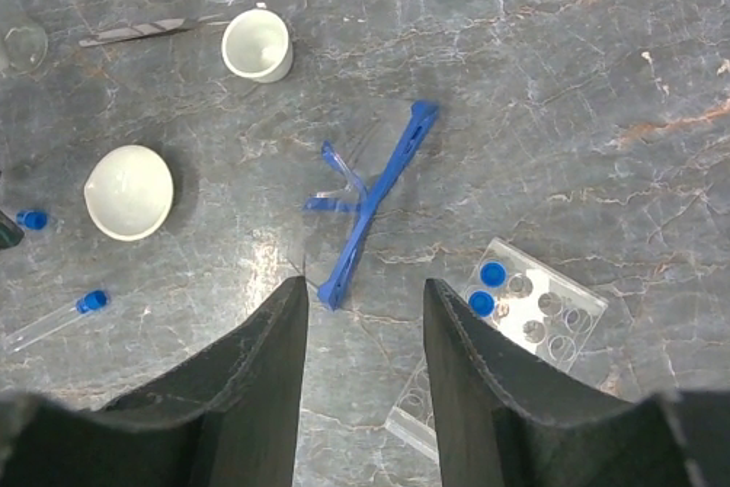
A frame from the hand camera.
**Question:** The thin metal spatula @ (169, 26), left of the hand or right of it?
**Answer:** left

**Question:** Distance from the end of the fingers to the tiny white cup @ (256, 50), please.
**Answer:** 279 mm

